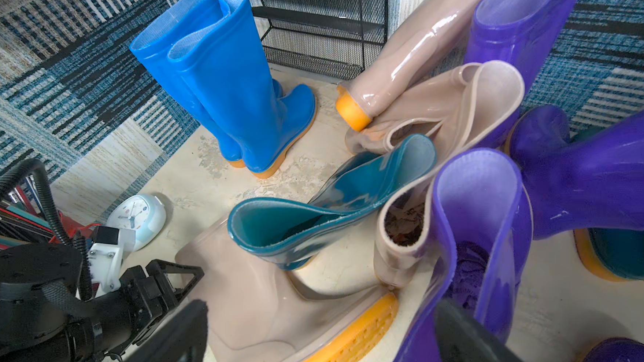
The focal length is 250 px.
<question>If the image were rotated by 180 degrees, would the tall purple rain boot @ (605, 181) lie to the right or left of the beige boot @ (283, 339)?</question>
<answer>Left.</answer>
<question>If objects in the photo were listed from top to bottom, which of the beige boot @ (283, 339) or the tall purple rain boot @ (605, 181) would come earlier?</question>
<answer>The tall purple rain boot.</answer>
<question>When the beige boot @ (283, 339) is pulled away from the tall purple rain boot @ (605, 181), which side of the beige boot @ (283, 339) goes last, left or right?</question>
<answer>Right.</answer>
